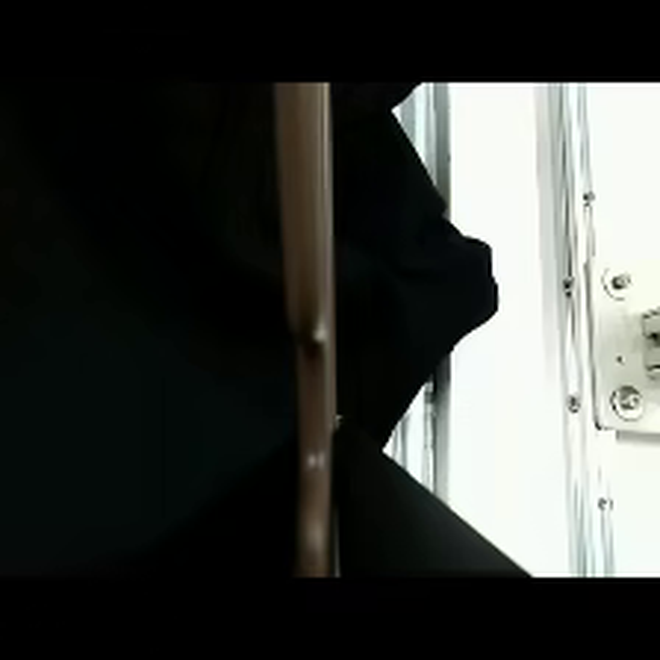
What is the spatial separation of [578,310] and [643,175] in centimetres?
11.1

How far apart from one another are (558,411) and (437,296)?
0.323ft

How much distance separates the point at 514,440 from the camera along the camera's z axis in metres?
0.379

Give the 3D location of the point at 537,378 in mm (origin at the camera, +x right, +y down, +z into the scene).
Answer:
(128, 21, 394)

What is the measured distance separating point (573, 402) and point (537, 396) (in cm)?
2.0

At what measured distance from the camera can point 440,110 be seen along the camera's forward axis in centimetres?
41.5

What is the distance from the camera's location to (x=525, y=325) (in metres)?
0.400

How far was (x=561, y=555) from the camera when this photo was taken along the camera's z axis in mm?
372

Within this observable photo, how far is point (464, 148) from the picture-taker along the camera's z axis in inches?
16.27

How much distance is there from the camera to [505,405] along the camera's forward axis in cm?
38.3

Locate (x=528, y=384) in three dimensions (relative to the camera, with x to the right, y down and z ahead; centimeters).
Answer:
(12.2, 2.4, 39.1)

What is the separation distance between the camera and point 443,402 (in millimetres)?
373

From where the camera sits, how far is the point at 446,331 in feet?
1.206

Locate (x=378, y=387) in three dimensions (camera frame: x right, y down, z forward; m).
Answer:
(0.035, 0.023, 0.349)

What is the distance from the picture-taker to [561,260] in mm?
416

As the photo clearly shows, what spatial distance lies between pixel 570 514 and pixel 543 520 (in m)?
0.016

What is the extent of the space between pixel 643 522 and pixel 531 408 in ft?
0.297
